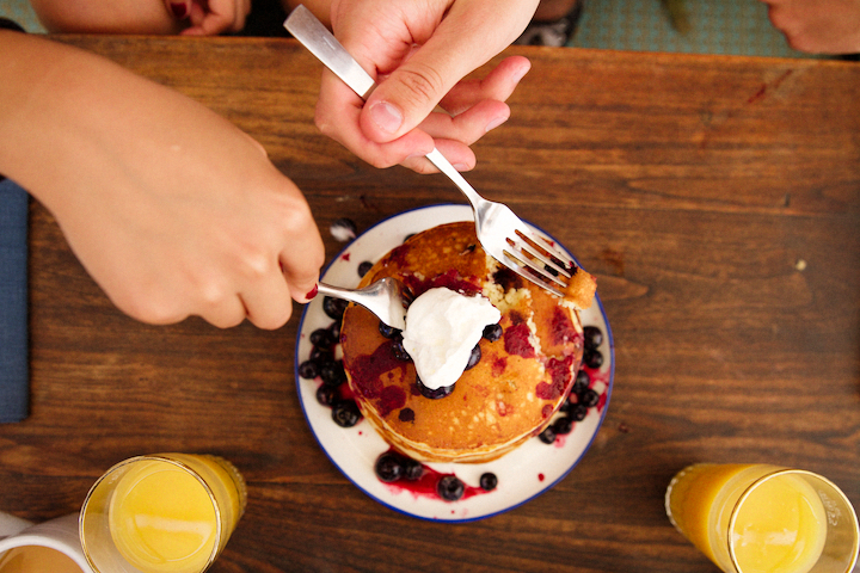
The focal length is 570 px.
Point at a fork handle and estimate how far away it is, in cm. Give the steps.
Position in the image: (358, 81)
Endpoints: (292, 12), (480, 208)
Span in pixels = √((480 − 292)² + (208 − 12)²) = 272 px
True span ≈ 14.1 cm
Depth = focal length × true span ÷ span in pixels = 570 × 14.1 ÷ 272 = 29.5 cm
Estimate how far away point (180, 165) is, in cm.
21.6
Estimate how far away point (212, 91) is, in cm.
40.7
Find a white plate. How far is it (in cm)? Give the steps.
Position in the image: (369, 444)
Endpoints: (324, 275), (529, 497)
Span in pixels = √((529 − 324)² + (497 − 275)²) = 302 px
True span ≈ 20.8 cm
Depth = focal length × true span ÷ span in pixels = 570 × 20.8 ÷ 302 = 39.3 cm
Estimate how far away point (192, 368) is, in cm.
41.5
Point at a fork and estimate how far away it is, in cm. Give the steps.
Position in the image: (376, 299)
Endpoints: (317, 284), (406, 306)
Span in pixels = √((406 − 317)² + (306 − 284)²) = 92 px
True span ≈ 5.3 cm
Depth = focal length × true span ÷ span in pixels = 570 × 5.3 ÷ 92 = 32.8 cm
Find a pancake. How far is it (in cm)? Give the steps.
Position in the image: (484, 387)
Endpoints: (350, 387), (579, 322)
Span in pixels = √((579 − 350)² + (387 − 322)²) = 238 px
True span ≈ 14.1 cm
Depth = focal length × true span ÷ span in pixels = 570 × 14.1 ÷ 238 = 33.8 cm
